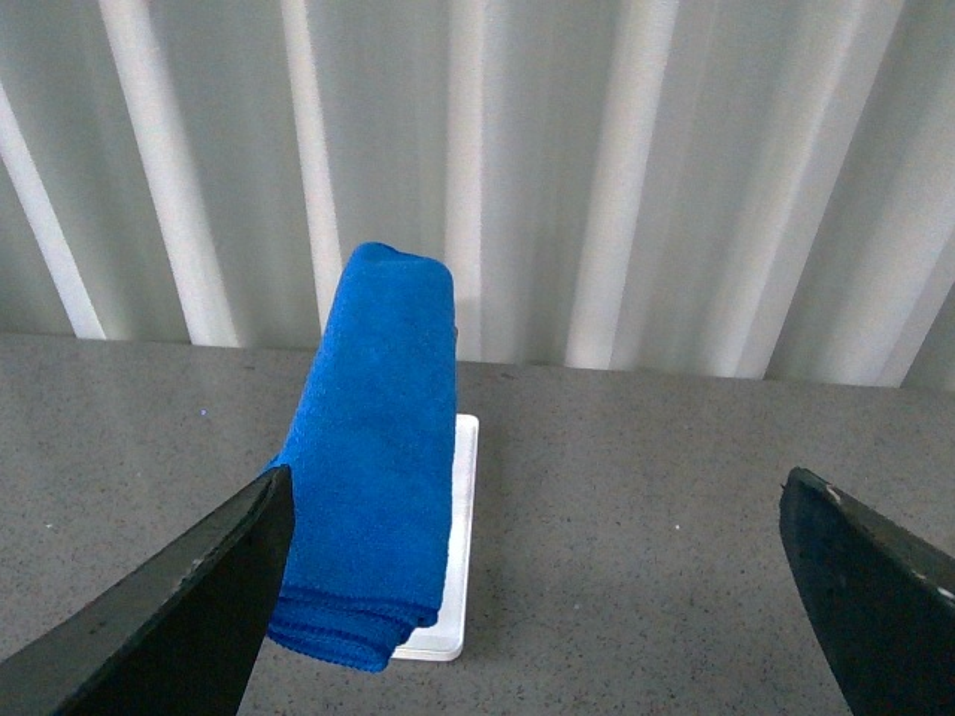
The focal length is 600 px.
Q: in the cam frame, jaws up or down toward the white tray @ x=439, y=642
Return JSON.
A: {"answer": "down"}
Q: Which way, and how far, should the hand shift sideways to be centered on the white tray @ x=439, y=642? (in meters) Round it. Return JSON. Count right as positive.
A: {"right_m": -0.03}
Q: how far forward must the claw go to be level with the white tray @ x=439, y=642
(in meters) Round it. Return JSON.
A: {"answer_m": 0.16}
